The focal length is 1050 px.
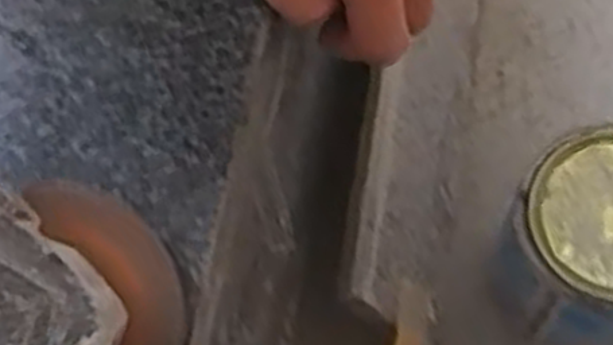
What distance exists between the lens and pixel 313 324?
2.172ft

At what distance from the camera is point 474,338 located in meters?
0.65

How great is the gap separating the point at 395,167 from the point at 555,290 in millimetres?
116

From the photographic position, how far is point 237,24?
39.6 cm

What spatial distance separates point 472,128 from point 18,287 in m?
0.46

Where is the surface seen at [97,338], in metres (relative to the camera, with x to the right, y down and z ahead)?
(-0.057, 0.046, 0.301)

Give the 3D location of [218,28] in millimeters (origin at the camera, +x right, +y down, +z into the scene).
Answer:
(-32, -53, 396)

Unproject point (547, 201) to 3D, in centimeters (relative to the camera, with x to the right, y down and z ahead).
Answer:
(12.9, 1.6, 55.5)

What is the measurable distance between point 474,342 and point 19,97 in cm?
35.8

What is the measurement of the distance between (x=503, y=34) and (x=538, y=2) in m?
0.04

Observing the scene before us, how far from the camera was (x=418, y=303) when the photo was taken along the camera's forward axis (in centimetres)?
61.0

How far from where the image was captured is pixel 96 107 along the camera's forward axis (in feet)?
1.27

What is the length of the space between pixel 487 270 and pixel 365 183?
0.474 ft

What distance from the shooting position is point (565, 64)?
722 mm

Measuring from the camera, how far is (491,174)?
690mm

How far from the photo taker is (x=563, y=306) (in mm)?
554

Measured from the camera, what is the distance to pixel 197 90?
388 mm
